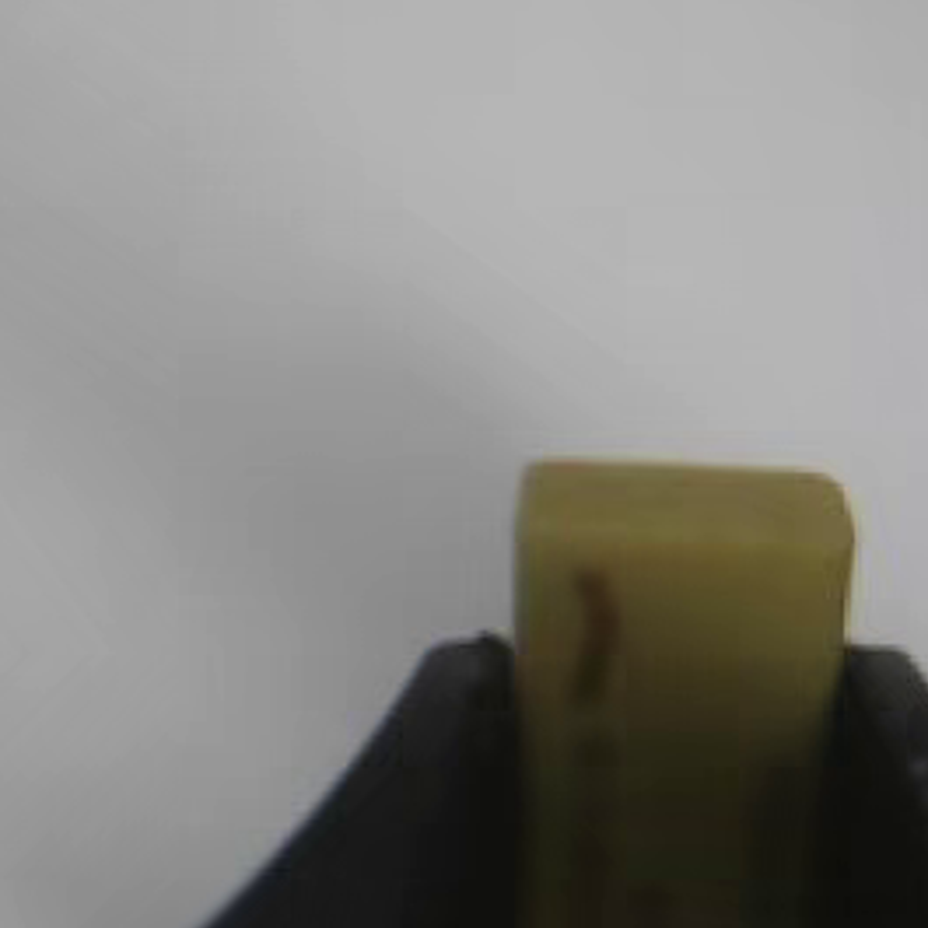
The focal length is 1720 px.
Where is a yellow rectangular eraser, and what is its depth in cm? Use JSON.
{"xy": [684, 593], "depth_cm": 10.4}
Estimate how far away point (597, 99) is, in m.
0.272
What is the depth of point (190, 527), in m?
0.243
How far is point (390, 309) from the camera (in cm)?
25.6
